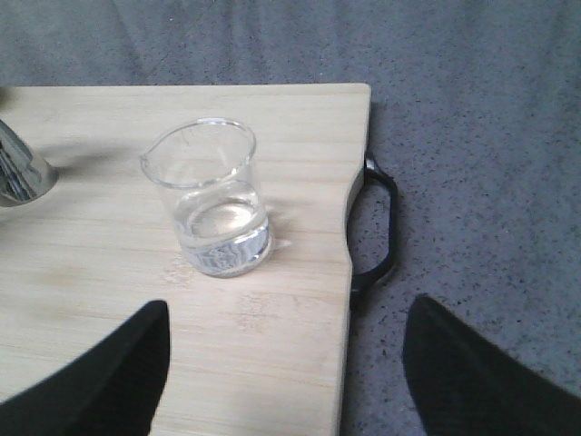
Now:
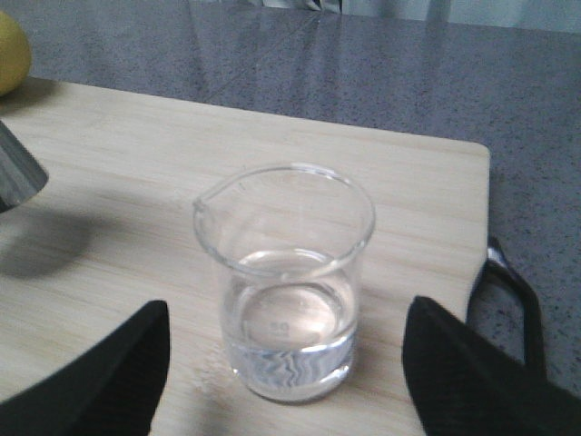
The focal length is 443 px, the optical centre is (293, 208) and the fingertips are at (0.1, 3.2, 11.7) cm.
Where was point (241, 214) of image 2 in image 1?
[174, 160]
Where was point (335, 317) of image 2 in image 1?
[251, 216]
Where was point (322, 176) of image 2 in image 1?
[220, 124]
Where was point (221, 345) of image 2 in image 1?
[182, 254]
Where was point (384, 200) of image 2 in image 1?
[290, 138]
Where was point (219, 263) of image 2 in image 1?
[165, 187]
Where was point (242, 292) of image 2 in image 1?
[190, 216]
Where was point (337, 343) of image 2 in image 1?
[256, 233]
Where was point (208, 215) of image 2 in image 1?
[151, 162]
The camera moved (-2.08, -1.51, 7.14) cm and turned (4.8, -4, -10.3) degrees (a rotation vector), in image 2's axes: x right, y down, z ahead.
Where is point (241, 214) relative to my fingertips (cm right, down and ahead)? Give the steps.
In image 1: (174, 160)
Lens distortion: small
With the camera's turn undone = (174, 160) rotated by (-4.8, 4, 10.3) degrees = (214, 180)
Parallax in y = 180 - 214 = -34 px
Pixels from centre = 180 - 208 = -28 px
Depth = (focal length * move down - pixels from centre * move ahead) / parallax = (443 * (-1.51) - (-28) * 7.14) / (-34) = (-668.93 - (-199.92)) / (-34) = -469.01 / (-34) = 13.8 cm
Right of the camera = (x - centre x) * depth / focal length = (241 - 293) * 13.8 / 443 = -1.6 cm
Down from the camera = (y - centre y) * depth / focal length = (214 - 208) * 13.8 / 443 = 0.2 cm
From the fingertips = (right, down, depth) - fingertips = (-1.6, 0.2, 13.8) - (0.1, 3.2, 11.7) = (-1.7, -3.0, 2.1) cm
Would closing now pinch that exact spot? no
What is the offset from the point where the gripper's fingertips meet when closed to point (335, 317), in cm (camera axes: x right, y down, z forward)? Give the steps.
In image 1: (251, 216)
Lens distortion: small
With the camera's turn undone = (251, 216) rotated by (-4.8, 4, 10.3) degrees = (278, 248)
Parallax in y = 248 - 317 = -69 px
Pixels from centre = 248 - 208 = 40 px
Depth = (focal length * move down - pixels from centre * move ahead) / parallax = (443 * (-1.51) - 40 * 7.14) / (-69) = (-668.93 - 285.6) / (-69) = -954.53 / (-69) = 13.8 cm
Right of the camera = (x - centre x) * depth / focal length = (335 - 293) * 13.8 / 443 = 1.3 cm
Down from the camera = (y - centre y) * depth / focal length = (317 - 208) * 13.8 / 443 = 3.4 cm
From the fingertips = (right, down, depth) - fingertips = (1.3, 3.4, 13.8) - (0.1, 3.2, 11.7) = (1.2, 0.2, 2.1) cm
Would closing now pinch that exact spot? no
